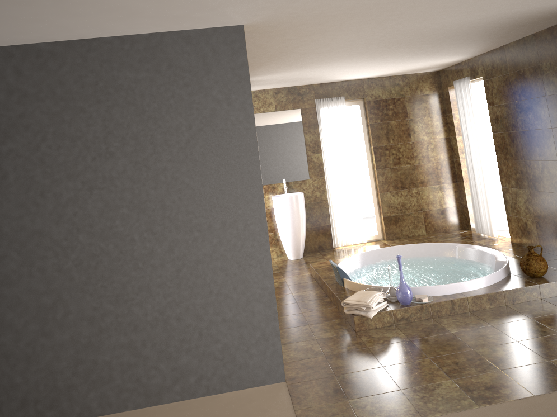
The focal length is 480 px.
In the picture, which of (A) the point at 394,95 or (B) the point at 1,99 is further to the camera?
(A) the point at 394,95

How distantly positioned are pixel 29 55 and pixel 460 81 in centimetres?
575

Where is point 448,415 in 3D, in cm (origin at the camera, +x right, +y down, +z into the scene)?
(94, 111, 300)

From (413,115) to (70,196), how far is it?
5620 mm

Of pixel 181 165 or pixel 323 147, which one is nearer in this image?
pixel 181 165

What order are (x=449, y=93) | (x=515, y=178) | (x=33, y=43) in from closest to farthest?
(x=33, y=43), (x=515, y=178), (x=449, y=93)

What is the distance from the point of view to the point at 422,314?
438 centimetres

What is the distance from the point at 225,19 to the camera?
3.15 meters

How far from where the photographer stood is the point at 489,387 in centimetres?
322

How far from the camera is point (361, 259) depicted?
605cm

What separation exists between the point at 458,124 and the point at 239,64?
16.6ft

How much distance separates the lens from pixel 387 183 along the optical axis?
755cm

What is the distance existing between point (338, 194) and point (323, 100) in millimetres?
1444

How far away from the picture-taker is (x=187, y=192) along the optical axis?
11.2 ft

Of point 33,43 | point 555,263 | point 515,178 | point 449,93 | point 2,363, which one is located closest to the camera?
point 33,43

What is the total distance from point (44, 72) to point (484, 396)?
3.44 m

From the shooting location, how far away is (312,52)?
15.4ft

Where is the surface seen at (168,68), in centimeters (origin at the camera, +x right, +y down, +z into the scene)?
(-79, -98, 332)

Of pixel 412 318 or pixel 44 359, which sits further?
pixel 412 318

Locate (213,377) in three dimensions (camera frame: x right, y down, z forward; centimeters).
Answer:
(-43, 109, 358)

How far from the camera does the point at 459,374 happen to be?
3.41 metres

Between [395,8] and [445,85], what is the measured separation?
14.4 ft

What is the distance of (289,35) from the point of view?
152 inches
